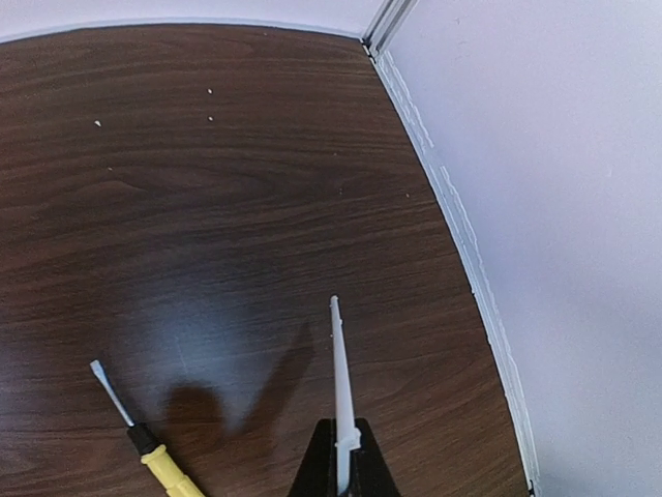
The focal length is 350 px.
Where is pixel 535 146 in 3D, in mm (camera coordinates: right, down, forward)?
(199, -99, 302)

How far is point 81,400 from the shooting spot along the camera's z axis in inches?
6.85

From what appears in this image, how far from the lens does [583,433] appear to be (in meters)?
0.264

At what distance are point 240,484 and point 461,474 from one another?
0.189 meters

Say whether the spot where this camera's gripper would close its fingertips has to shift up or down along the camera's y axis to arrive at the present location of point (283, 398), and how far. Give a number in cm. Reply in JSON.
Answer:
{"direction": "down", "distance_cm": 5.2}

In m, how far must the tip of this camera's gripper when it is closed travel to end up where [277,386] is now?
0.152

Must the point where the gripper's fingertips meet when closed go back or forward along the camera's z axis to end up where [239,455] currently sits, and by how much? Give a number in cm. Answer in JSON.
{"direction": "forward", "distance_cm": 11.0}

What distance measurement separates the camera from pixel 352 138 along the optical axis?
354mm

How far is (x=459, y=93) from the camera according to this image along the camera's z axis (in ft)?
1.235

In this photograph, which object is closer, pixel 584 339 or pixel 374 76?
pixel 584 339

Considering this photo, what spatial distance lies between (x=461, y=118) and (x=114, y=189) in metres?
0.370

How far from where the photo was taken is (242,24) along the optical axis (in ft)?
1.229

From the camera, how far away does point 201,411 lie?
0.205 m

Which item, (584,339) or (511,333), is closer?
(584,339)

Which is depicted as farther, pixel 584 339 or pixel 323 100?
pixel 323 100

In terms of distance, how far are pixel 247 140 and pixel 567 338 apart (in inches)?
14.24

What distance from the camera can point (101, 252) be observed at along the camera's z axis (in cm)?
21.8

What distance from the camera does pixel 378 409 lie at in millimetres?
251

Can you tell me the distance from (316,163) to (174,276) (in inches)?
6.50

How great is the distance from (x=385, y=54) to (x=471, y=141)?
0.204m

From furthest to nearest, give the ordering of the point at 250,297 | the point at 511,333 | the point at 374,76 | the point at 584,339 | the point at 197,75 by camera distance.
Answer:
1. the point at 374,76
2. the point at 511,333
3. the point at 197,75
4. the point at 584,339
5. the point at 250,297

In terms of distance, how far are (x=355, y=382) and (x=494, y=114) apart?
306 millimetres

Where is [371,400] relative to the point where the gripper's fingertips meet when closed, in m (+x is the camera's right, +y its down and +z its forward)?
(0.026, 0.064, 0.160)

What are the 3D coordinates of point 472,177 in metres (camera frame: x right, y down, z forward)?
(0.157, -0.079, 0.379)

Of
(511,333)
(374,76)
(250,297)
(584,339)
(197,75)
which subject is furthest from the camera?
(374,76)

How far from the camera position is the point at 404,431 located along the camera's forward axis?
0.251m

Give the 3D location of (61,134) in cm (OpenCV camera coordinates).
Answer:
(-24.3, -9.9, 23.4)
